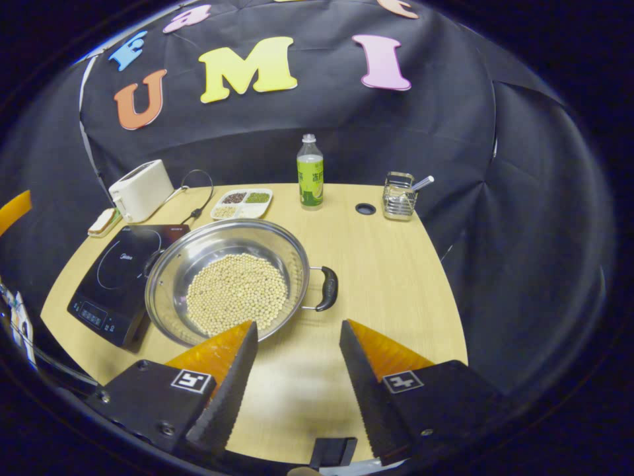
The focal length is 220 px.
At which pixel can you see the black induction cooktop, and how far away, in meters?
[121, 278], 0.278 meters

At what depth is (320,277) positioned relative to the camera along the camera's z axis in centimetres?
38.3

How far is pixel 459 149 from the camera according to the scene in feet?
1.997

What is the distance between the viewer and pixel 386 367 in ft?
0.267

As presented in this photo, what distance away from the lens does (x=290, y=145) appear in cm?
68.1

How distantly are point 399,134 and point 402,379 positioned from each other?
2.565ft

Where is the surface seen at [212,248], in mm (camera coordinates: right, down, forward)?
(-203, 22, 374)

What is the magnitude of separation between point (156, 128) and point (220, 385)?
955 millimetres

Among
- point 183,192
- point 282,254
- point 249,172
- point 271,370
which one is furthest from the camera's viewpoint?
point 249,172

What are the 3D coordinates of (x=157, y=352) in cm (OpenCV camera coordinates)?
(-26.4, 22.0, 22.7)

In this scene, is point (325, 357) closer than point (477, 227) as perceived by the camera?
Yes

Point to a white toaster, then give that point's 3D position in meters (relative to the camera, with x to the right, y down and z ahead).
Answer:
(140, 189), at (-0.537, -0.178, 0.467)

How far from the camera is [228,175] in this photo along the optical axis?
75.3cm

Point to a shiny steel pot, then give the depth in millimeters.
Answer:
[230,280], 352 millimeters

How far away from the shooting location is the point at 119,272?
29.0cm

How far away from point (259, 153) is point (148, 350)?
0.749 metres

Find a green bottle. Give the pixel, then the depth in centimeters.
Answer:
(310,173), 47.0 centimeters

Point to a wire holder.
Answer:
(399, 196)

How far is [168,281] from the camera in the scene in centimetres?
29.4

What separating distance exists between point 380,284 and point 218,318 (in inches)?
11.43

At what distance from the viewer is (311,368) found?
0.247 m

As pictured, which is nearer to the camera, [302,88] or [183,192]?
[302,88]
